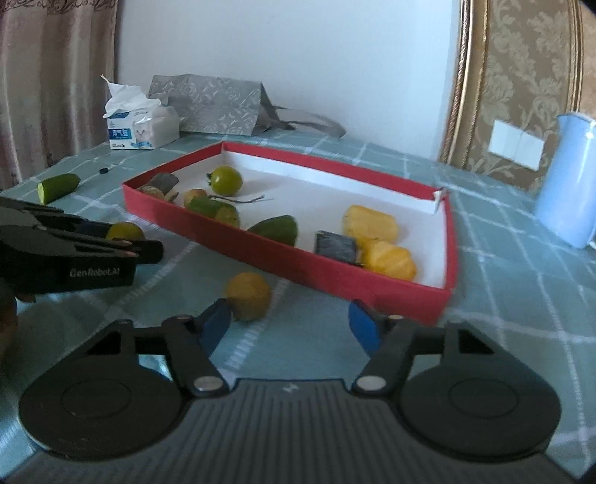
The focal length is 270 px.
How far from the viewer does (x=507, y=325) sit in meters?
0.171

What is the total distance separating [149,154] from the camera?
447mm

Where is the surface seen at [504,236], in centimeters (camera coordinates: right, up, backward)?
(29.6, 0.0, -30.0)

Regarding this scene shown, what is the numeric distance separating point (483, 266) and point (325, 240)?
18.6 cm

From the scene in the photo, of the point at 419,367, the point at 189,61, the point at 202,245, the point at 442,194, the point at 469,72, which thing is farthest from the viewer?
the point at 189,61

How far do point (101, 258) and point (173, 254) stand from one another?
0.103m

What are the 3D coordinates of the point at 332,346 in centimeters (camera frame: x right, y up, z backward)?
(2.7, -6.8, -16.1)

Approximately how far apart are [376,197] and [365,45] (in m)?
0.573

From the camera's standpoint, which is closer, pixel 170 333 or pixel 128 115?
pixel 170 333

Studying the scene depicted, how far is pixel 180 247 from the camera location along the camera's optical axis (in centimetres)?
23.2

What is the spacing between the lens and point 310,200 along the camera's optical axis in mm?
319

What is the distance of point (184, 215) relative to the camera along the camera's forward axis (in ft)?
0.731

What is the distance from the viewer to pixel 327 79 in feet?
2.330

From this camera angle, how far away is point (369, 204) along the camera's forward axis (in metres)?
0.320

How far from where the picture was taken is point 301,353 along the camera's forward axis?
15.5 cm

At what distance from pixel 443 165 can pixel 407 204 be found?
33.0 cm

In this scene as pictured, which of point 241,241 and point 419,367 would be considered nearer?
point 419,367

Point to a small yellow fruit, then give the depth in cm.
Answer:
(248, 295), 16.5 cm
